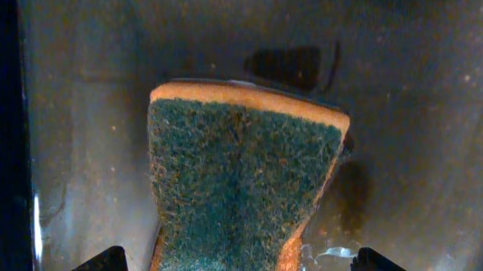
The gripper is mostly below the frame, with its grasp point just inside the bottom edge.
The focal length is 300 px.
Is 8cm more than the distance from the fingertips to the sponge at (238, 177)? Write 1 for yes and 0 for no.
1
